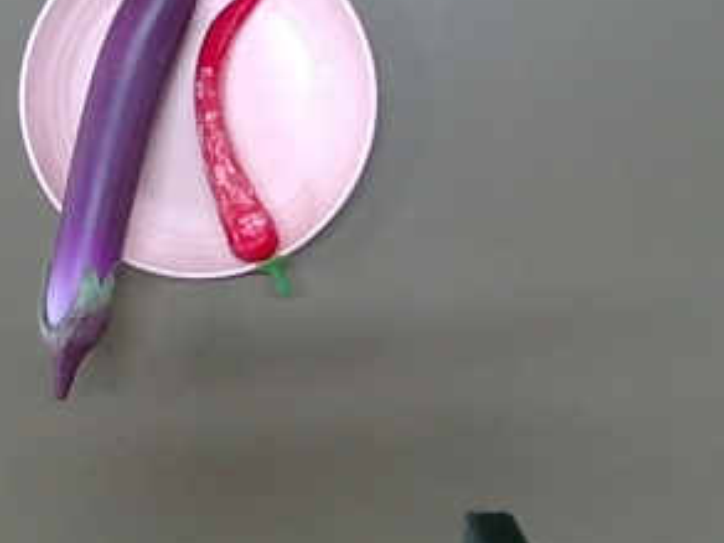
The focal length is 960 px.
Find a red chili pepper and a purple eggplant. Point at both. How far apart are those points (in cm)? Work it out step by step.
Red chili pepper: at (249, 226), depth ≈ 51.9 cm
Purple eggplant: at (145, 35), depth ≈ 51.4 cm
Difference in the image plane ≈ 11.6 cm
Depth difference = 51.9 - 51.4 = 0.5 cm
Total distance = √(difference in the image plane² + depth difference²) = √(11.6² + 0.5²) = 11.6 cm
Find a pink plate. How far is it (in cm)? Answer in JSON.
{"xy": [298, 78], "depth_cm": 54.1}
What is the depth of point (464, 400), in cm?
55.0
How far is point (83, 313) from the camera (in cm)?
49.7
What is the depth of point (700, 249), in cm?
53.5
